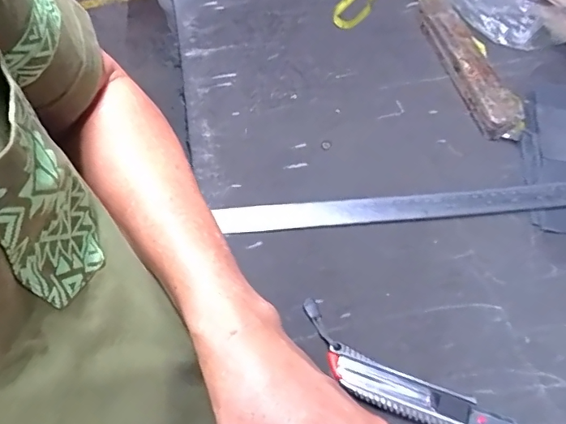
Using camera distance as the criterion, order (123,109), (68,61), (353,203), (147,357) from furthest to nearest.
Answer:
1. (353,203)
2. (123,109)
3. (68,61)
4. (147,357)

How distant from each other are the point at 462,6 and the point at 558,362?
1.634ft

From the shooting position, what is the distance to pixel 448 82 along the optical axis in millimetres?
626

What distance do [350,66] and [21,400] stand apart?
1.894 ft

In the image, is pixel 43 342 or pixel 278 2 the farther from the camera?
pixel 278 2

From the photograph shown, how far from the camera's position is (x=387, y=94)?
634 mm

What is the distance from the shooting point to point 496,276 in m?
0.468

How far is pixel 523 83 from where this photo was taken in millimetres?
635

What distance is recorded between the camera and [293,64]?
0.676 metres

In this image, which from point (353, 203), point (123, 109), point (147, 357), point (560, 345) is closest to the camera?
point (147, 357)

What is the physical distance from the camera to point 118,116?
13.10 inches

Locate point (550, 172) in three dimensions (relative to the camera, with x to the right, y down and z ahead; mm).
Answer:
(291, -43, 537)

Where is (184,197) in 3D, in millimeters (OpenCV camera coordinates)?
(-63, -9, 309)

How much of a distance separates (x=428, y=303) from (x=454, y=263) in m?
0.052

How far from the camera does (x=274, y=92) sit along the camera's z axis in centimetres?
64.9

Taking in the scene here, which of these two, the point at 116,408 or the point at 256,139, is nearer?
the point at 116,408

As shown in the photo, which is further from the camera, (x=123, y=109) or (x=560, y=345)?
(x=560, y=345)

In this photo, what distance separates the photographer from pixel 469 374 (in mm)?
419

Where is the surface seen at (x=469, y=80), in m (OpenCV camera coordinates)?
(0.227, -0.160, 0.600)

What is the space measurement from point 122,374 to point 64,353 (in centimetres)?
3.0

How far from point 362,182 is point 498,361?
225 millimetres

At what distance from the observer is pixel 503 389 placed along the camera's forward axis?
41.0 cm

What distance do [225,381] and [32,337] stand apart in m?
0.090
